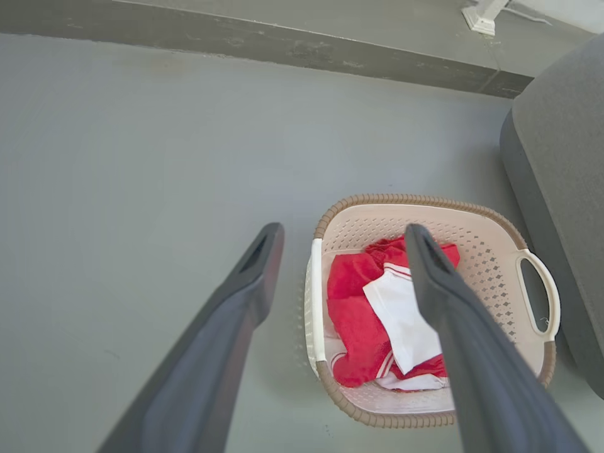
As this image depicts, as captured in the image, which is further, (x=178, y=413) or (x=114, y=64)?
(x=114, y=64)

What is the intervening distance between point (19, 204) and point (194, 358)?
0.46 meters

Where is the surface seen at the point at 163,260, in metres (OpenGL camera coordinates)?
(-0.173, -0.042, -0.405)

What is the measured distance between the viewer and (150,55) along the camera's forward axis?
1.682ft

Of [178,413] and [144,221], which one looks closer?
[178,413]

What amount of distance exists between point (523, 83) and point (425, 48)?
0.29 metres

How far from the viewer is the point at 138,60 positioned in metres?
0.50

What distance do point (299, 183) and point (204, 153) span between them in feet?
0.48

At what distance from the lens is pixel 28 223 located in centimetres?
38.7

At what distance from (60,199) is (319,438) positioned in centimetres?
43.4

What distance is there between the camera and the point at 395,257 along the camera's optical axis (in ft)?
1.34

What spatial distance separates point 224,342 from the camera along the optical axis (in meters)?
0.07

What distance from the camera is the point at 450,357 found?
0.07 metres

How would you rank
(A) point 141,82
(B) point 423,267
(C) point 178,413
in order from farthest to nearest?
(A) point 141,82 > (B) point 423,267 > (C) point 178,413

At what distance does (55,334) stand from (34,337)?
20 millimetres

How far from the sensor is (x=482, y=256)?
1.355 ft

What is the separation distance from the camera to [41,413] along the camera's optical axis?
1.070ft

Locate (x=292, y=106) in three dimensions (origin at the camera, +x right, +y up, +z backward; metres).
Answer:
(-0.016, 0.212, -0.540)

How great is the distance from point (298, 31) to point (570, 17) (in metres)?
0.93

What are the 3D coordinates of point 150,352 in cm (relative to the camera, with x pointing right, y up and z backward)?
(-17.1, -14.3, -36.6)

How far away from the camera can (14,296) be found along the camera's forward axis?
357mm

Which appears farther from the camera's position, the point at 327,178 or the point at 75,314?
the point at 327,178

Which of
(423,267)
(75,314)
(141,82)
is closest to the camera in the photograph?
(423,267)
